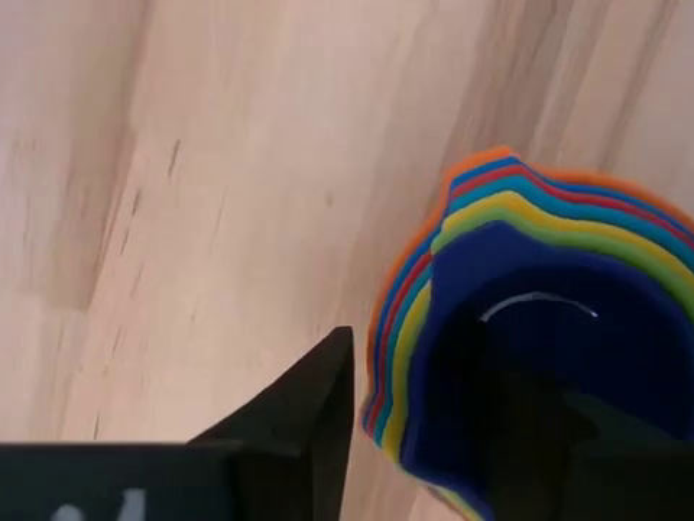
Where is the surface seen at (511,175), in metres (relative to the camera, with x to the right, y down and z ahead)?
(0.031, -0.016, 0.089)

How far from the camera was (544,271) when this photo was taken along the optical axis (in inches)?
3.52

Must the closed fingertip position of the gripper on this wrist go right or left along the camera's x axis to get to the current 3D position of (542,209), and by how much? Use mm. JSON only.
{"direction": "right", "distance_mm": 22}

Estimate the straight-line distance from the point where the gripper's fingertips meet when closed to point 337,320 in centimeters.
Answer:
4.2

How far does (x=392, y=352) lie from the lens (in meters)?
0.09

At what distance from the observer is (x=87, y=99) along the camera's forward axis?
15.0 centimetres

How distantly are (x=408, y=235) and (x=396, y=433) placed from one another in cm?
6.2

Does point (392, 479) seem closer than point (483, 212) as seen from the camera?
No

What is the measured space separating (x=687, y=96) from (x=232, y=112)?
128mm

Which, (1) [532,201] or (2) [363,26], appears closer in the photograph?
(1) [532,201]

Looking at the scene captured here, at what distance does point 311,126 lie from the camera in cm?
14.0

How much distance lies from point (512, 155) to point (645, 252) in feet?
0.18

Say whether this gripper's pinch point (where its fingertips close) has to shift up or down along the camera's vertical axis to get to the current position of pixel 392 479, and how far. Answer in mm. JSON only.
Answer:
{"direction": "down", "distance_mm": 52}

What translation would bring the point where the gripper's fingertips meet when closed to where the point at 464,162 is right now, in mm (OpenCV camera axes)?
(19, -47, 26)

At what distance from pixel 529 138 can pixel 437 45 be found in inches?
1.45

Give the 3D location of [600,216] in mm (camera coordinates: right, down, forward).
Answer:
(48, -8, 86)

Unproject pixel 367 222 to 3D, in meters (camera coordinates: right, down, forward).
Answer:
(0.006, -0.011, 0.141)

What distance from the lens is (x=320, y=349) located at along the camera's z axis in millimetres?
91

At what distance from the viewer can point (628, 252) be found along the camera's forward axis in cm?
8.5

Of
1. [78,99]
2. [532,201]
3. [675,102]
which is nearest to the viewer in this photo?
[532,201]

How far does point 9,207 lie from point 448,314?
0.15 metres

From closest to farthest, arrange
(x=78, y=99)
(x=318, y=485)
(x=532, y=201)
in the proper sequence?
(x=318, y=485) → (x=532, y=201) → (x=78, y=99)

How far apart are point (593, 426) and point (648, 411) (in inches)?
1.55

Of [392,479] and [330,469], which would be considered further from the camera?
[392,479]

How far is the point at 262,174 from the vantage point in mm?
144

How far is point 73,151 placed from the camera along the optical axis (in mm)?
153

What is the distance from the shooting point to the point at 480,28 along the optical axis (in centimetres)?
12.9
